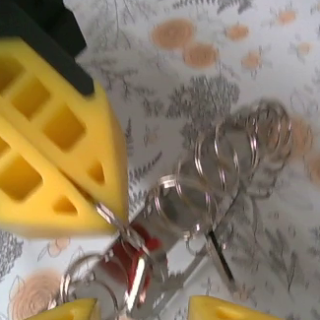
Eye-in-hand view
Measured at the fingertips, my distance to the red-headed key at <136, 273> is 1.0 inches.
